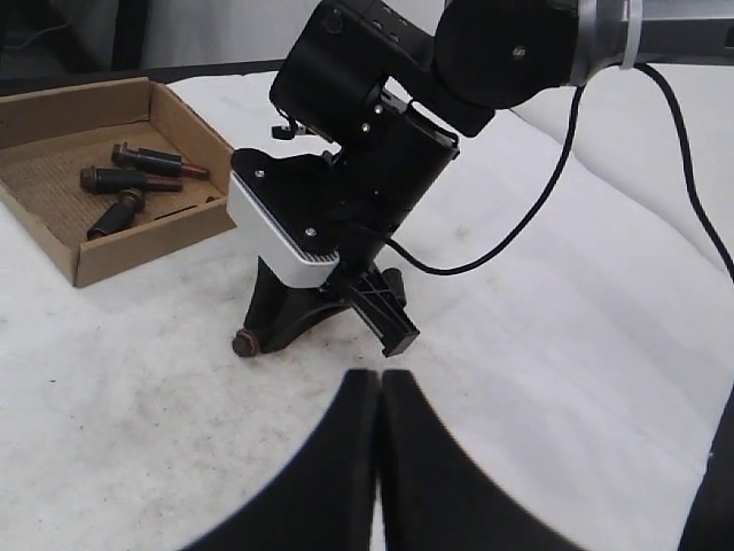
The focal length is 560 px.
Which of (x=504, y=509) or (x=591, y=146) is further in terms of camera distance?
(x=591, y=146)

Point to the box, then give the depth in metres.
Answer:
(150,235), 0.387 metres

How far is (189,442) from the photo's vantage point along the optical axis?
328 mm

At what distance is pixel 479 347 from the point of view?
1.553 ft

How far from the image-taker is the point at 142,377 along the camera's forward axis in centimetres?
34.6

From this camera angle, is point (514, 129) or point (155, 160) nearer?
point (155, 160)

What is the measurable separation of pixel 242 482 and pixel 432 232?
1.037 feet

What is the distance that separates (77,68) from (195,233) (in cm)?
156.3

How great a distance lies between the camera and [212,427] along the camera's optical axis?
340 mm

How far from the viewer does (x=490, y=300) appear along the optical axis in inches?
20.61

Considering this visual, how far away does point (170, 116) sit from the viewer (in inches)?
19.76

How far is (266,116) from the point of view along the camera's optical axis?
602 mm

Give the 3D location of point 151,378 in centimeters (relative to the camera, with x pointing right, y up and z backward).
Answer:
(-13.2, -7.8, -34.7)

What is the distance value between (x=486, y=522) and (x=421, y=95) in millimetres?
231

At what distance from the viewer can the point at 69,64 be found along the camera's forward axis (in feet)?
5.633

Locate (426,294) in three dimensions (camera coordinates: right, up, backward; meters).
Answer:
(0.051, -0.038, -0.495)

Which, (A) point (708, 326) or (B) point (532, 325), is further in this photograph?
(A) point (708, 326)

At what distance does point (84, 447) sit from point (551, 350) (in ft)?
1.218
